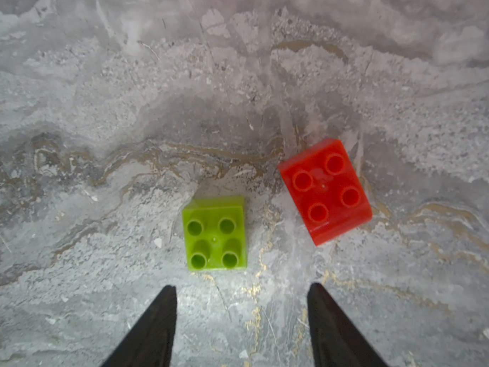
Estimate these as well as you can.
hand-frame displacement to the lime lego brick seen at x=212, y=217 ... 0.02 meters left; 0.01 meters up; 0.04 meters forward
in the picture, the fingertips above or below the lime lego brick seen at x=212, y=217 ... below
